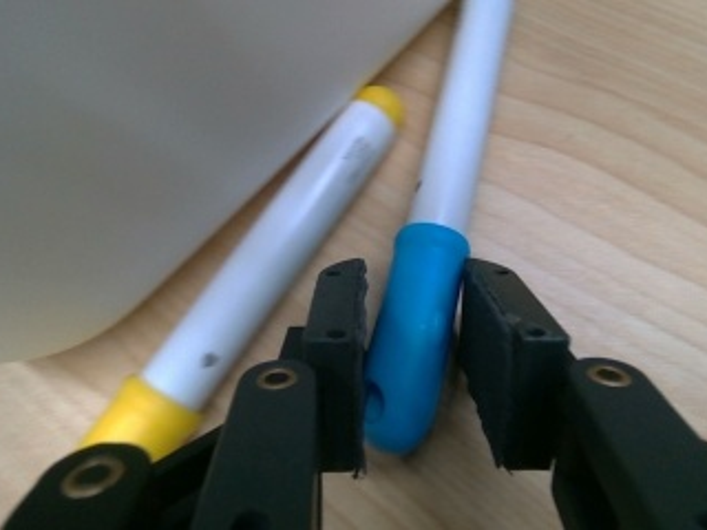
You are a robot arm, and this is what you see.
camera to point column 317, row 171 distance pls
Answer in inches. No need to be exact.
4 inches
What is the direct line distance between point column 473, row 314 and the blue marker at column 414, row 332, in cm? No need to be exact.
1 centimetre
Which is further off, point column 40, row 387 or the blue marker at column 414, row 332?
Point column 40, row 387
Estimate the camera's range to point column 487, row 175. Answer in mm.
127 millimetres
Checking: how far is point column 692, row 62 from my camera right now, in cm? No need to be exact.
14 centimetres
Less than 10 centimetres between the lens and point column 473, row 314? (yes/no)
Yes
